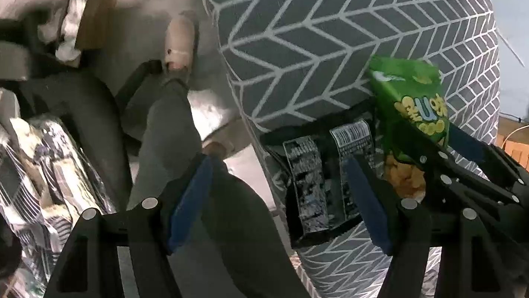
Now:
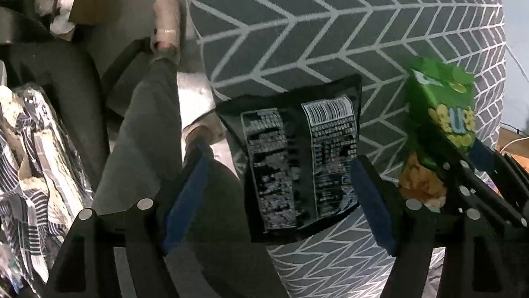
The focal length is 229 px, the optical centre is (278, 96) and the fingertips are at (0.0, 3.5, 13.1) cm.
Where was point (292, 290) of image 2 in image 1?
[321, 287]
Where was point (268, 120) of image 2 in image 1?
[305, 146]
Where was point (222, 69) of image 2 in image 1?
[262, 107]
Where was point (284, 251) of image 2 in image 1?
[315, 252]
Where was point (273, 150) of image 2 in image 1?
[311, 170]
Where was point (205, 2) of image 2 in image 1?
[242, 50]
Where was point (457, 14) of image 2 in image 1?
[451, 30]
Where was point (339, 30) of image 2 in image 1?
[354, 64]
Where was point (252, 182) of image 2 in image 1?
[294, 196]
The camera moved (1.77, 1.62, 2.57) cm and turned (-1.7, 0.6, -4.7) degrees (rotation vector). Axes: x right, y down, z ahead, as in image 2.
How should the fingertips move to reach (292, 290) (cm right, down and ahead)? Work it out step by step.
In image 1: (321, 287)
Lens distortion: too large to triangulate
Estimated depth ≈ 19.1 cm
Right of the camera ≈ 1.6 cm
Down from the camera ≈ 22.1 cm
From the fingertips = (right, down, depth) - fingertips = (1.6, 22.1, 19.1) - (0.0, 3.5, 13.1) = (1.6, 18.6, 6.0) cm
Between the fingers? no
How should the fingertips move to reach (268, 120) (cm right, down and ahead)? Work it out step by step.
In image 1: (305, 146)
Lens distortion: small
Without the rotation = (305, 146) rotated by (1.7, -0.6, 4.7) degrees = (299, 141)
Disparity in x = 299 - 268 = 31 px
Pixels from centre = 299 - 278 = 21 px
Depth = (focal length · move right - pixels from centre · move ahead) / disparity = (229 · 1.77 - 21 · 2.57) / 31 = (405.33 - 53.97) / 31 = 351.36 / 31 = 11.3 cm
Right of the camera = (x - centre x) · depth / focal length = (268 - 278) · 11.3 / 229 = -0.5 cm
Down from the camera = (y - centre y) · depth / focal length = (120 - 96) · 11.3 / 229 = 1.2 cm
From the fingertips = (right, down, depth) - fingertips = (-0.5, 1.2, 11.3) - (0.0, 3.5, 13.1) = (-0.5, -2.3, -1.8) cm
Between the fingers? no
